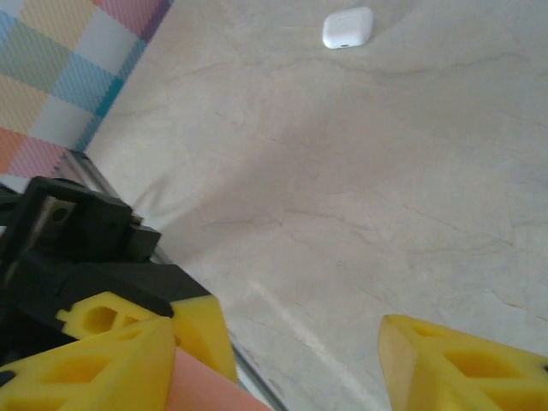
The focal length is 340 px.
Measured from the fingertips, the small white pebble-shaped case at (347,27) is 40.3 cm away.
